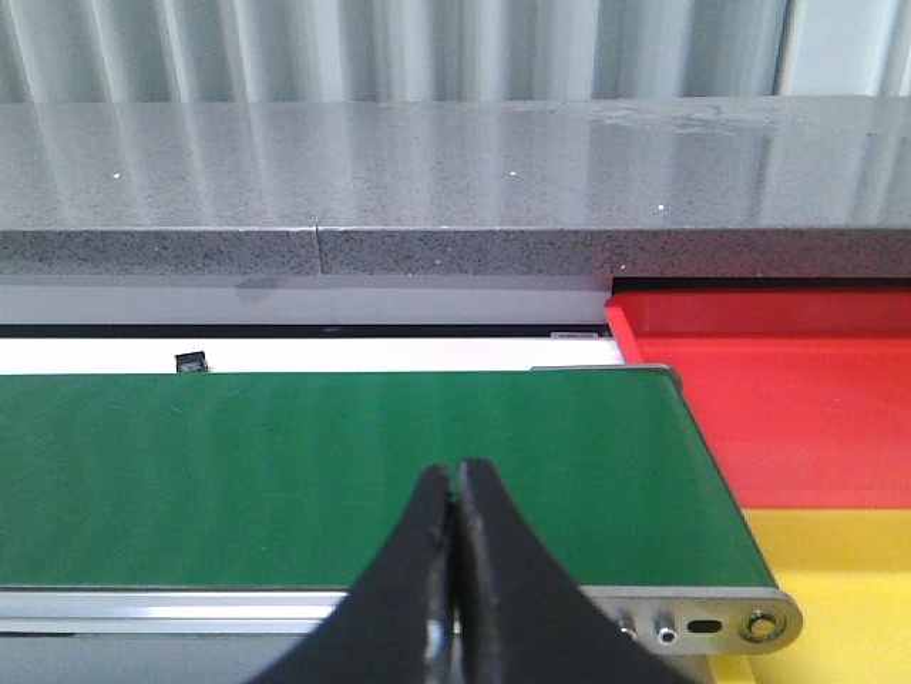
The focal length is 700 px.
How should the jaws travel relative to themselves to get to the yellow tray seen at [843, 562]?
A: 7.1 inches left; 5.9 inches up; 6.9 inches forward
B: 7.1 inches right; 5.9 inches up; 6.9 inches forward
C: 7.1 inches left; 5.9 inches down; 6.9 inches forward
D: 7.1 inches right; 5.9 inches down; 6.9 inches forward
D
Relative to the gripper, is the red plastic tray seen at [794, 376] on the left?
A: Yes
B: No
B
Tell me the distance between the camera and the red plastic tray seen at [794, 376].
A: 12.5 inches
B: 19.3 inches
B
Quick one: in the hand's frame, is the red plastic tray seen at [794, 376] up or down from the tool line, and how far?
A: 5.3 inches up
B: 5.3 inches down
B
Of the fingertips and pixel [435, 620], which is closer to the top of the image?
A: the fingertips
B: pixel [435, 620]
A
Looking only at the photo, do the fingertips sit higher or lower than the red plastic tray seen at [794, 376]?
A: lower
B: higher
A
